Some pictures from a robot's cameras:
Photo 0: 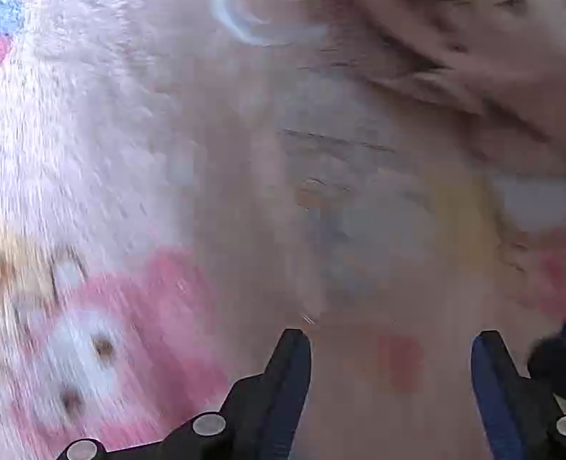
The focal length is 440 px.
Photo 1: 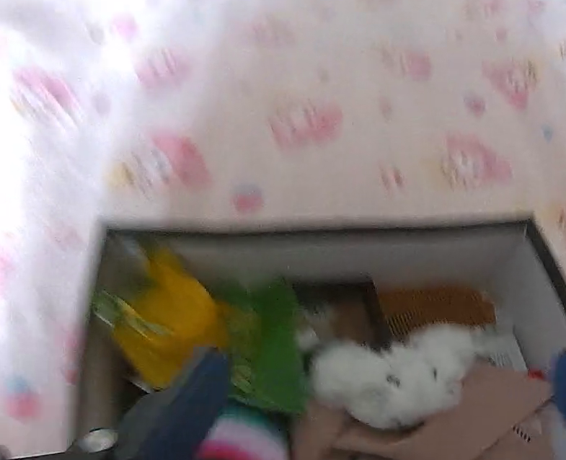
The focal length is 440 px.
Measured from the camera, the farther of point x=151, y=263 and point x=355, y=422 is point x=151, y=263.
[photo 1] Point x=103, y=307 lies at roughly 26.6 centimetres from the camera.
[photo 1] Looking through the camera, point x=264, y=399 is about 25.4 centimetres away.
